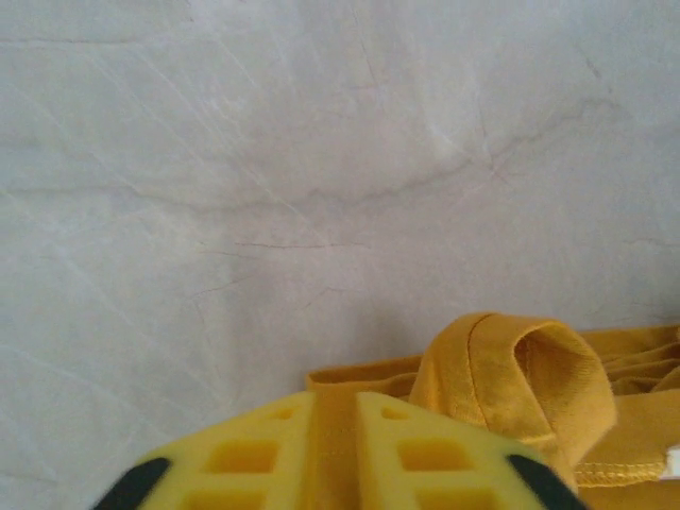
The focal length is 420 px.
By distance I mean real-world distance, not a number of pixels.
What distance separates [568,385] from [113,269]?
0.409ft

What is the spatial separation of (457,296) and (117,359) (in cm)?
11.2

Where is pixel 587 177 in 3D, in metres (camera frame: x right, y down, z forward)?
(0.103, -0.032, 0.169)

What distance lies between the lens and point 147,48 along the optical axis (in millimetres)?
128

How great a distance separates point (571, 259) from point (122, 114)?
0.551 feet

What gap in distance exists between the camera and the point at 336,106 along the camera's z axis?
142 mm

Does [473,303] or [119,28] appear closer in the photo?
[119,28]

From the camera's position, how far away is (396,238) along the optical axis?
0.476ft

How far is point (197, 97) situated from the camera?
131 millimetres

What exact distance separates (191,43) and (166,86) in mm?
17

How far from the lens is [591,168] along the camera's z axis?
0.170m

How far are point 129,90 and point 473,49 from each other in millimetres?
124

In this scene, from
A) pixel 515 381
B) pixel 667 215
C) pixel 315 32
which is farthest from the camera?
pixel 667 215

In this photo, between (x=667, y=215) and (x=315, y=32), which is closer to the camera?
(x=315, y=32)

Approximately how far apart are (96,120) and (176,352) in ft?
0.239

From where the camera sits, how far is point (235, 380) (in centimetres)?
12.8

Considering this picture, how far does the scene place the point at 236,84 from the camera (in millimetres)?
134

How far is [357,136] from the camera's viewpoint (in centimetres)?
14.4

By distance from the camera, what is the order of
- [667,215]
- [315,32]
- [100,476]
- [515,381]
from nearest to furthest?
[515,381]
[100,476]
[315,32]
[667,215]

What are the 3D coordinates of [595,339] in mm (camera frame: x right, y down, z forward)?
(101, 32, 160)

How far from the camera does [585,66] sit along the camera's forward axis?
0.172 meters

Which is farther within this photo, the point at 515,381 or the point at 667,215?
the point at 667,215

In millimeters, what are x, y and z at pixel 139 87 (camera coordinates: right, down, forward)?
(-59, -52, 126)
